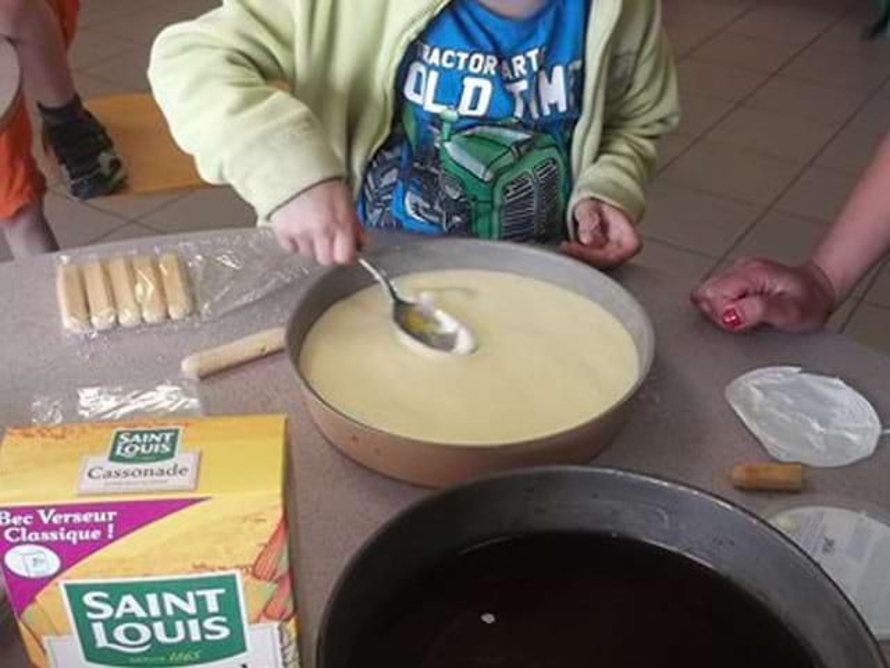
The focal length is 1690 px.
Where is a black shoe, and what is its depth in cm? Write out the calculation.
Location: (85, 155)
Endpoints: (57, 118), (109, 194)
Apparent size = sqrt((109 - 57)^2 + (194 - 118)^2) = 92 px
Physical size ≈ 14.5 cm
Distance from the camera = focal length * physical size / apparent size = 1690 * 14.5 / 92 = 266.4 cm
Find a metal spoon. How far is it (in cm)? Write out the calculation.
Location: (424, 320)
Endpoints: (359, 263), (469, 354)
Apparent size = sqrt((469 - 359)^2 + (354 - 263)^2) = 143 px
Physical size ≈ 11.2 cm
Distance from the camera = focal length * physical size / apparent size = 1690 * 11.2 / 143 = 132.4 cm
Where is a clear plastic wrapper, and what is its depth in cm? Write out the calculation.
Location: (170, 284)
Endpoints: (59, 301), (317, 265)
Apparent size = sqrt((317 - 59)^2 + (301 - 265)^2) = 260 px
Physical size ≈ 21.4 cm
Distance from the camera = focal length * physical size / apparent size = 1690 * 21.4 / 260 = 139.1 cm
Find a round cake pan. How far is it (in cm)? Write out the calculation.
Location: (467, 457)
Endpoints: (301, 384), (654, 340)
Apparent size = sqrt((654 - 301)^2 + (384 - 340)^2) = 356 px
Physical size ≈ 25.5 cm
Distance from the camera = focal length * physical size / apparent size = 1690 * 25.5 / 356 = 121.1 cm
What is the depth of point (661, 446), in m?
1.243
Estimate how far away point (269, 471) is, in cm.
91.9
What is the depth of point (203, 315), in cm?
136.7
